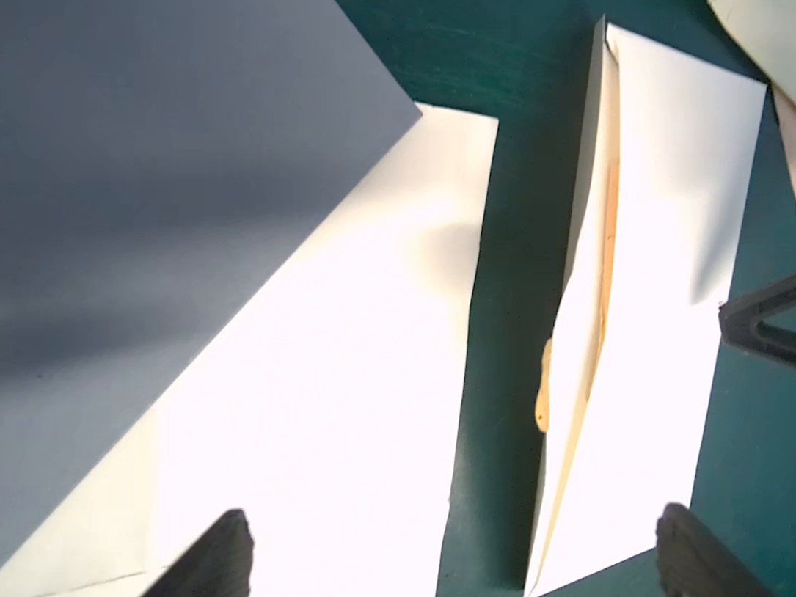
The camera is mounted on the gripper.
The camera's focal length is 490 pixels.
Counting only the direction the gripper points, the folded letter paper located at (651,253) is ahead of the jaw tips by 12.7 cm.
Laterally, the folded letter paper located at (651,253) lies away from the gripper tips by 8.7 cm right.
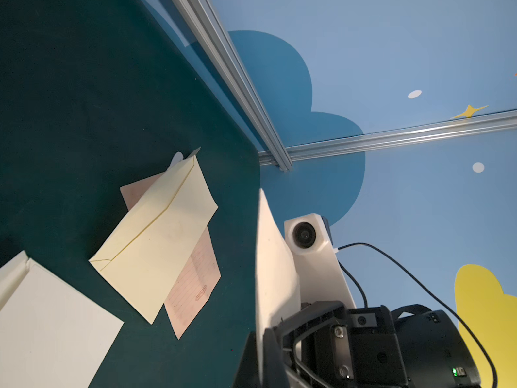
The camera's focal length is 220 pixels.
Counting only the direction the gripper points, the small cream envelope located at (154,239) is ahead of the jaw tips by 16.6 cm.
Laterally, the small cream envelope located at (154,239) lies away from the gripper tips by 13.3 cm left.
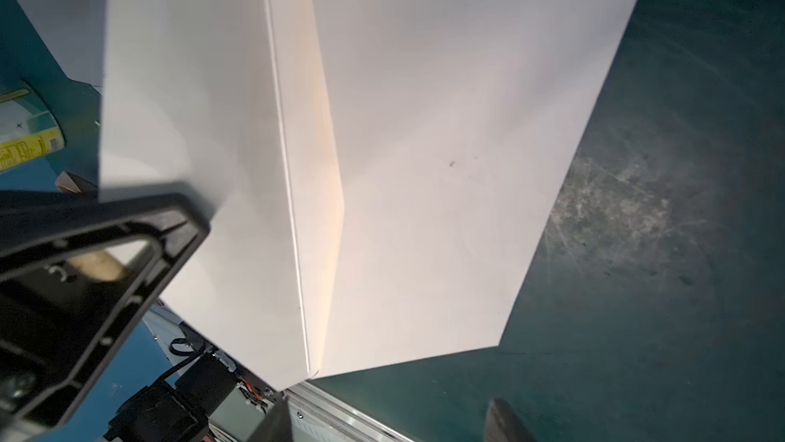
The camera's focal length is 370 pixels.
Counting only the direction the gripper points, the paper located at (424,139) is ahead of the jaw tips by 9.6 cm.
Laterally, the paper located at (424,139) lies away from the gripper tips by 1.8 cm right.
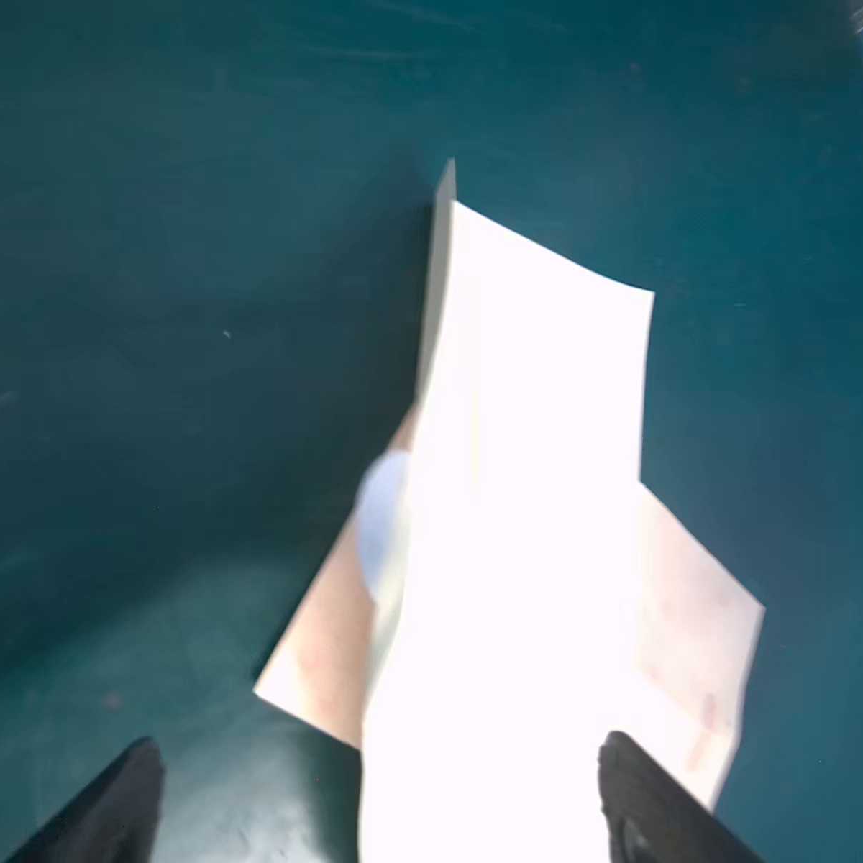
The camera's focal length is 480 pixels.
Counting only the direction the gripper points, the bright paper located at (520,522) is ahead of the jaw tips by 8.8 cm.
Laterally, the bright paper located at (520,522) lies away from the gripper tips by 5.2 cm right.
